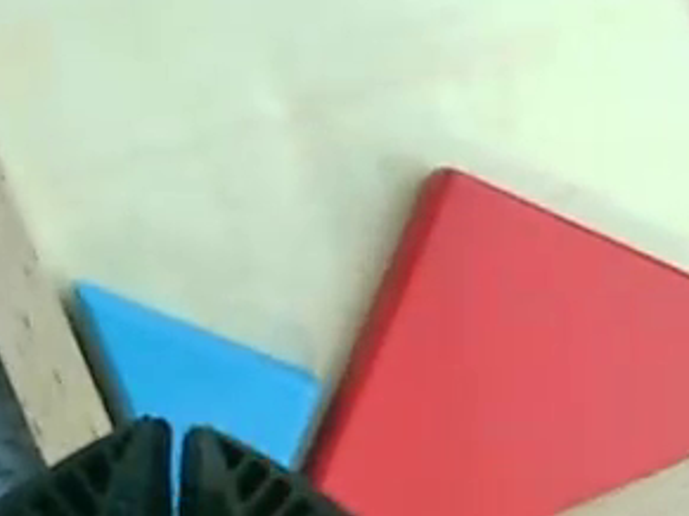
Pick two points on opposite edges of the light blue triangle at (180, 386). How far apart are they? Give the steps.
Physical span ≈ 3.1 cm
Endpoints: (87, 348), (304, 437)
Span in pixels = sqrt((304 - 87)^2 + (437 - 348)^2) = 235 px
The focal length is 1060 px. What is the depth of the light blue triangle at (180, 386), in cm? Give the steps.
Depth = focal length * physical span / span in pixels = 1060 * 3.1 / 235 = 14.0 cm
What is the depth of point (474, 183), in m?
0.139
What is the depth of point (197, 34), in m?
0.142
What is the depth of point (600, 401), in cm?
14.4
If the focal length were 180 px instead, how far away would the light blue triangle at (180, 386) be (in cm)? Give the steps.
Depth = focal length * physical span / span in pixels = 180 * 3.1 / 235 = 2.4 cm
